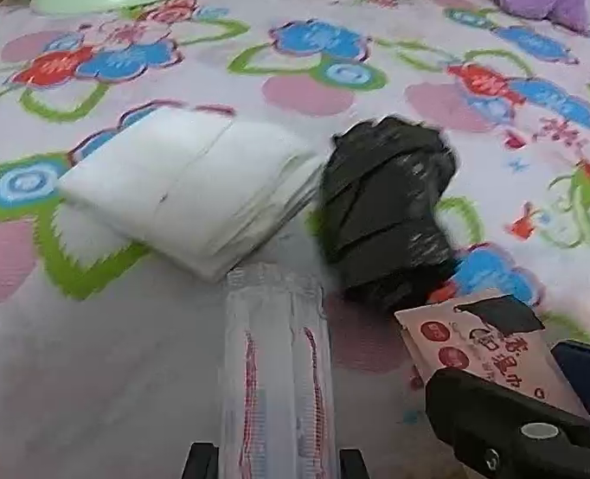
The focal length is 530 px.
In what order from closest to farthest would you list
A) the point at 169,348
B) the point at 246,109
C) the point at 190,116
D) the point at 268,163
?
1. the point at 169,348
2. the point at 268,163
3. the point at 190,116
4. the point at 246,109

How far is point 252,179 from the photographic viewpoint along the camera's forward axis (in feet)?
0.644

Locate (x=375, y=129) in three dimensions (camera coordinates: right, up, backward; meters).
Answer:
(0.033, 0.045, -0.213)

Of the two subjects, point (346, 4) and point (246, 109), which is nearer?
point (246, 109)

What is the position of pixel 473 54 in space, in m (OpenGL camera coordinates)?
(0.142, 0.152, -0.395)

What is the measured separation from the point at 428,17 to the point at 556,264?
0.327 metres

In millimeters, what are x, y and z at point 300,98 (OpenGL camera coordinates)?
(4, 82, -302)

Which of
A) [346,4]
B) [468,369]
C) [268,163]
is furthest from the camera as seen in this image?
[346,4]

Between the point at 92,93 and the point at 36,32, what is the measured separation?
16.6 cm

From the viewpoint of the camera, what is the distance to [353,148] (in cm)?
20.9

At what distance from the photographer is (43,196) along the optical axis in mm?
224

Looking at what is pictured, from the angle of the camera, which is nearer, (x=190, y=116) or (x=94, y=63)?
(x=190, y=116)

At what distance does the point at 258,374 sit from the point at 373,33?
1.169ft

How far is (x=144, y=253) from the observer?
0.199m

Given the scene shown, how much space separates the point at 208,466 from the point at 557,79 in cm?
40.9

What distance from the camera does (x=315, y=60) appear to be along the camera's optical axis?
1.147ft

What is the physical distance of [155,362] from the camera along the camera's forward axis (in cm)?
16.3

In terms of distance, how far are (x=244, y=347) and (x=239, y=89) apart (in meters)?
0.222

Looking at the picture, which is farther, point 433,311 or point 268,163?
point 268,163

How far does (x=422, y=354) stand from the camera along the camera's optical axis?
13.7 cm

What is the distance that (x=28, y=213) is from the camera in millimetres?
216

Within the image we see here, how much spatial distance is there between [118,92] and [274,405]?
0.253 meters

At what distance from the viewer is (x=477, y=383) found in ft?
0.372
